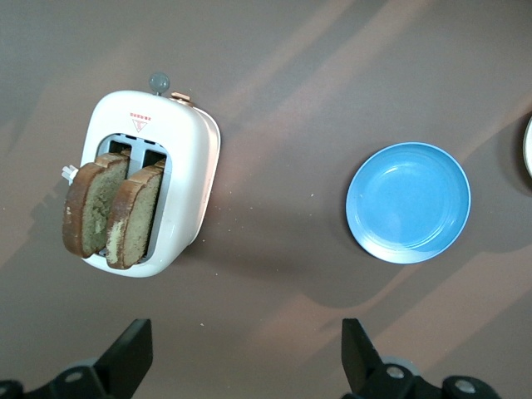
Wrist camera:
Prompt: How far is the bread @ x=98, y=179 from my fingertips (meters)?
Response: 0.241 m

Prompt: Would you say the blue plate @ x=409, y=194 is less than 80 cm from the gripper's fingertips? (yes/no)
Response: yes

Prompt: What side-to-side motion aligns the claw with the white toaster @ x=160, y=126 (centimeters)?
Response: left by 11.3 cm

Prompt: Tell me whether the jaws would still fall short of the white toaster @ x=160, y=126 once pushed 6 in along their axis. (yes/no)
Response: yes

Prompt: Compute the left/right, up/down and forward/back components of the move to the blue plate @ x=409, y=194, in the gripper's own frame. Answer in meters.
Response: right by 0.243 m / up by 0.043 m / forward by 0.375 m

